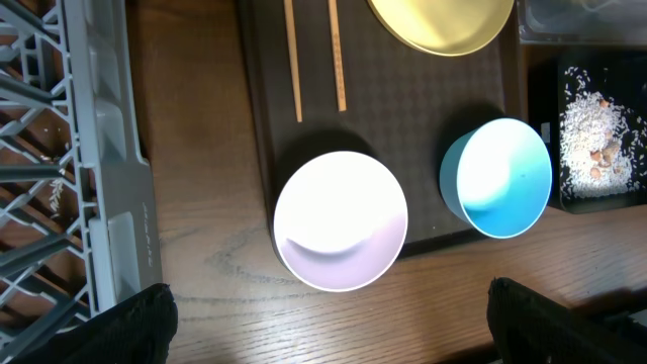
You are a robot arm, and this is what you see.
Measured from the camera, the spot at pixel column 54, row 237 is 24.4 centimeters away.
The z-distance from the camera to the white bowl at column 340, row 219 is 32.4 centimeters.
From the camera's viewpoint, the closer of the spot at pixel column 520, row 331 and the spot at pixel column 483, row 37 is the spot at pixel column 520, row 331.
The segment joining the spot at pixel column 65, row 143 and the white bowl at column 340, row 219 has a length of 24.1 centimeters.
The distance from the camera to the spot at pixel column 234, row 289 is 30.5 centimeters.
The camera is separated from the spot at pixel column 545, row 223 by 40.3 centimeters.
The z-distance from the camera to the spot at pixel column 331, row 223 is 32.2 centimeters.
Along the camera's viewing axis, the spot at pixel column 65, row 143 is 26.0 centimeters out.
